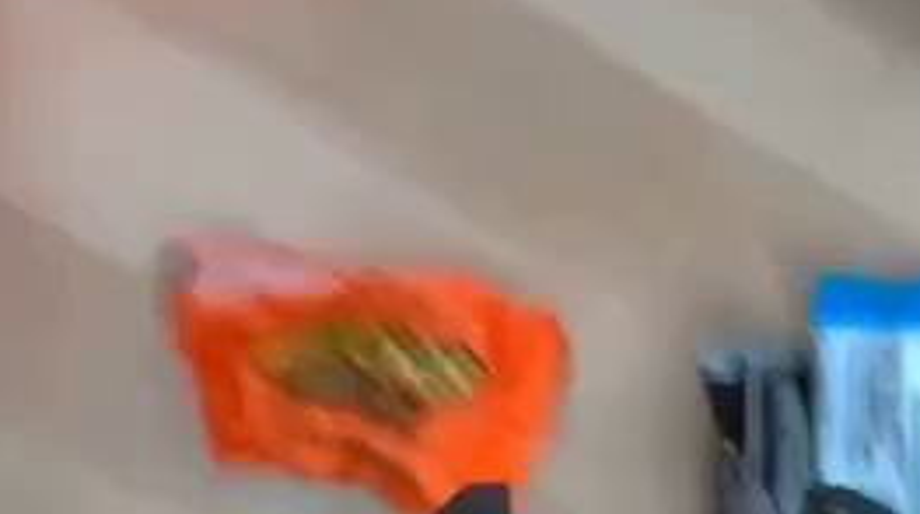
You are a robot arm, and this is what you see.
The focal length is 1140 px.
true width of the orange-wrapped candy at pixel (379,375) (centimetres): 4.4
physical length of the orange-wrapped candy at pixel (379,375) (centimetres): 7.4
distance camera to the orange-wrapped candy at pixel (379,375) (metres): 0.228
